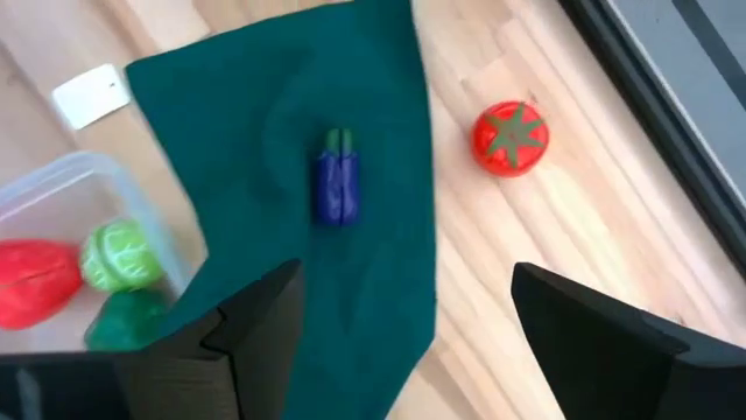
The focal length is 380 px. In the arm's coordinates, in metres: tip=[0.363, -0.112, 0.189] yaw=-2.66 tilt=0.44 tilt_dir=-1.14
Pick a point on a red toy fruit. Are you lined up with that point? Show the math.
Red toy fruit: pixel (511, 132)
Going straight down, the gripper lands at: (377, 256)
Error right in the picture ≈ 0.090 m
Error up in the picture ≈ 0.087 m
Picture right, in the arm's axes = (cos(yaw), sin(yaw)) = (cos(-2.66), sin(-2.66)) = (-0.886, -0.463)
Picture up, in the arm's axes = (-sin(yaw), cos(yaw)) = (0.463, -0.886)
Move = error right * picture right + error up * picture up = 0.090 * (-0.886, -0.463) + 0.087 * (0.463, -0.886) = (-0.039, -0.119) m
Goal = tip + move = (0.363, -0.112) + (-0.039, -0.119) = (0.324, -0.231) m
Length of the move = sqrt((-0.039)^2 + (-0.119)^2) = 0.125 m
Lined up (within 0.02 m)? 0.125 >= 0.02, so no
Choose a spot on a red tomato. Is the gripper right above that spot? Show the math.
Red tomato: pixel (40, 273)
Going straight down, the gripper lands at: (377, 256)
Error right in the picture ≈ -0.218 m
Error up in the picture ≈ -0.010 m
Picture right, in the arm's axes = (cos(yaw), sin(yaw)) = (cos(-2.66), sin(-2.66)) = (-0.886, -0.463)
Picture up, in the arm's axes = (-sin(yaw), cos(yaw)) = (0.463, -0.886)
Move = error right * picture right + error up * picture up = -0.218 * (-0.886, -0.463) + (-0.010) * (0.463, -0.886) = (0.189, 0.110) m
Goal = tip + move = (0.363, -0.112) + (0.189, 0.110) = (0.552, -0.002) m
Length of the move = sqrt(0.189^2 + 0.110^2) = 0.219 m
Lined up (within 0.02 m)? 0.219 >= 0.02, so no
